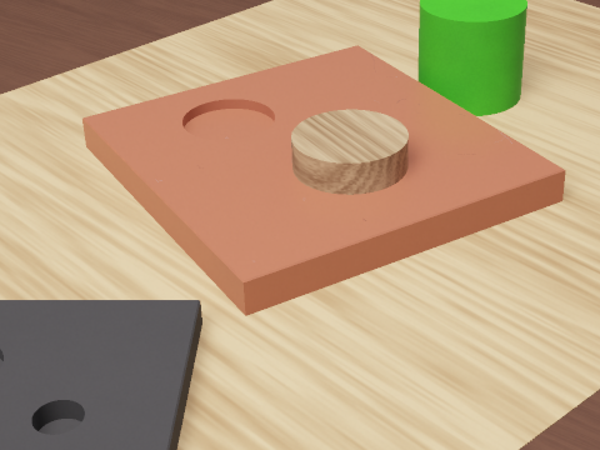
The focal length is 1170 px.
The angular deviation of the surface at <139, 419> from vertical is 90°.
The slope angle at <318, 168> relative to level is 90°.
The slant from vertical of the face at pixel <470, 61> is 0°.
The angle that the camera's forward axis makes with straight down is 58°.
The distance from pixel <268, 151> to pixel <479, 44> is 10 cm.
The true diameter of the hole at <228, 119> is 4 cm.
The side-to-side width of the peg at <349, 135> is 4 cm.
